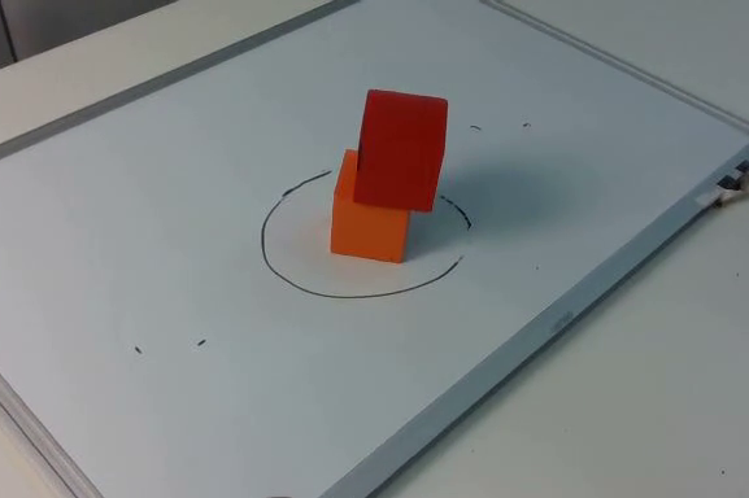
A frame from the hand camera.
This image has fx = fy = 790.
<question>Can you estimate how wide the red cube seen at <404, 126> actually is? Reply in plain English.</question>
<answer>The breadth of the red cube seen at <404, 126> is about 4.9 cm.</answer>
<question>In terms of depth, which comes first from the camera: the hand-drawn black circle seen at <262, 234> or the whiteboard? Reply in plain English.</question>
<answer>Of the hand-drawn black circle seen at <262, 234> and the whiteboard, nearest the camera position is the whiteboard.</answer>
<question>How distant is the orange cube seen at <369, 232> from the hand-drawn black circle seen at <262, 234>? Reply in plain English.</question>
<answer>The distance of the hand-drawn black circle seen at <262, 234> from the orange cube seen at <369, 232> is about 7.8 cm.</answer>
